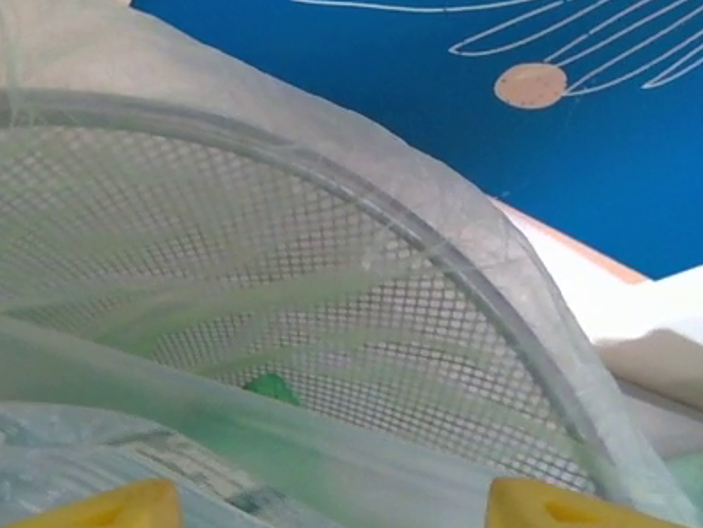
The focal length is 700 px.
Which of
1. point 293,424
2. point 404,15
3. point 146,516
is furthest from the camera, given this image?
point 404,15

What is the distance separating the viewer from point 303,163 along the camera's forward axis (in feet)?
0.573

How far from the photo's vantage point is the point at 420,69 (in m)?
0.354

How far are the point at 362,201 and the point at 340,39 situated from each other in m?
0.184

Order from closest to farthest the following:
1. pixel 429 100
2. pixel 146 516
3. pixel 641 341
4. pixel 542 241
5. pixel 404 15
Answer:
pixel 146 516
pixel 404 15
pixel 429 100
pixel 542 241
pixel 641 341

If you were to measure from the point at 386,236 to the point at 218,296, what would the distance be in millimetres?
62

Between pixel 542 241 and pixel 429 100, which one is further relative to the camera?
pixel 542 241

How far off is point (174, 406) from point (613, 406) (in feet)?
0.427

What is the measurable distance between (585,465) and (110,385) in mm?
140

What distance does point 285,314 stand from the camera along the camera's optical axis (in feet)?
0.723

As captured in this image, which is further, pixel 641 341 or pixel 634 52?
pixel 641 341

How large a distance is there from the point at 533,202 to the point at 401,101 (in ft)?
0.417

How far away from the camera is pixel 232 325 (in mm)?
226

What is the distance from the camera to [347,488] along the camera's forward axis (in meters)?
0.223

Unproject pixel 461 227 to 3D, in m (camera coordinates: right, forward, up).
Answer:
(0.029, 0.185, 0.010)

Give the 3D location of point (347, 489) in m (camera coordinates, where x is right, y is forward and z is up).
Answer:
(-0.001, 0.223, -0.072)

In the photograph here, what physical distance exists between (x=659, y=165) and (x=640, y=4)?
124 millimetres

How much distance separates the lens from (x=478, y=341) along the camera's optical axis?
194mm

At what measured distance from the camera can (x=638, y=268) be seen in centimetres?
51.4

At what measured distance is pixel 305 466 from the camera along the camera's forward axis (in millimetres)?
224

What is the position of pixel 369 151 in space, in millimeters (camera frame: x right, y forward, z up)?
(4, 182, 29)

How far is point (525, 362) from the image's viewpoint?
190 millimetres
